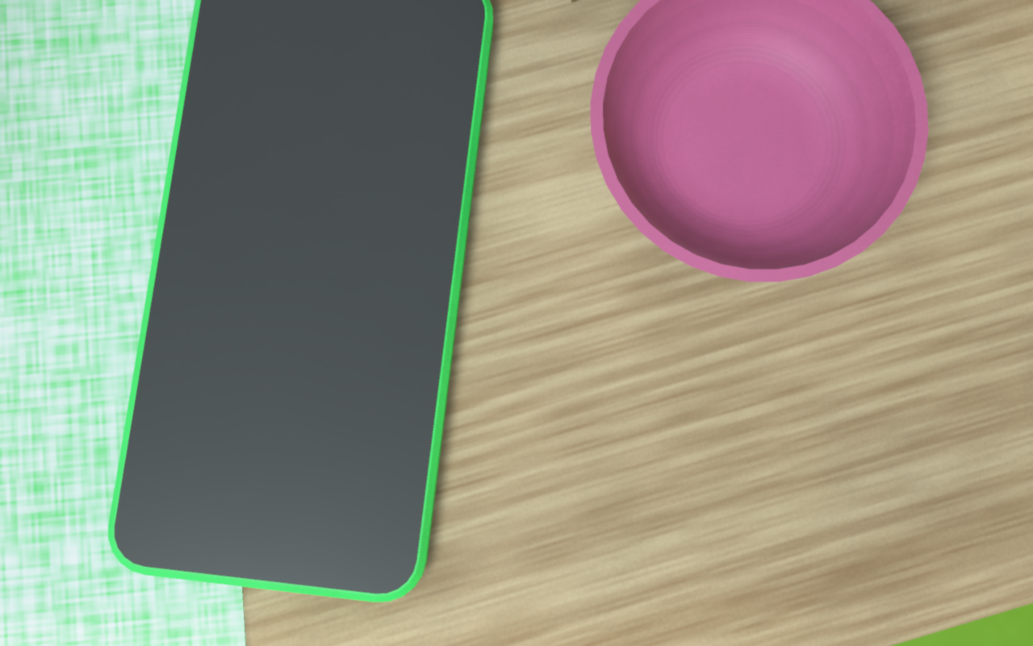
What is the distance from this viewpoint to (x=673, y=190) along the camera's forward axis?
1.048 feet

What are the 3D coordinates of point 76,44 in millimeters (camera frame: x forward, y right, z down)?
(330, -114, -72)

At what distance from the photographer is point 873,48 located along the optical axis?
312mm

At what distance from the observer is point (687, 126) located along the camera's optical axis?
0.323m

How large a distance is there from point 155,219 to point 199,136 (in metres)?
0.024

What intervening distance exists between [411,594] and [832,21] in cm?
17.5

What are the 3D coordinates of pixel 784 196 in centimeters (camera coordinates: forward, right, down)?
(32.0, 6.8, -3.2)

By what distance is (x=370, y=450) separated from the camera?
0.999ft

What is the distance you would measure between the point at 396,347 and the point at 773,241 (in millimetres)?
96

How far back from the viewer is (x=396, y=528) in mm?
302

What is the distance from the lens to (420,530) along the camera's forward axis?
302 millimetres

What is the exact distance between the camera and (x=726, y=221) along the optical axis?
12.54 inches

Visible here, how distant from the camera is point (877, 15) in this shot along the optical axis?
0.307 metres

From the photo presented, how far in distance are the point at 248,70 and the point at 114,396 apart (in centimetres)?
8.8

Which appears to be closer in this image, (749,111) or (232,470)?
(232,470)

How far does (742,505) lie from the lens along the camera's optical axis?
1.022 feet

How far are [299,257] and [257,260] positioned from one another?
1.0 cm

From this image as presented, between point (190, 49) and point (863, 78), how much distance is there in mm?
169

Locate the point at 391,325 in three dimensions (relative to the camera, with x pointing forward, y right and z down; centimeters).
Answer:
(31.0, -3.1, 0.0)
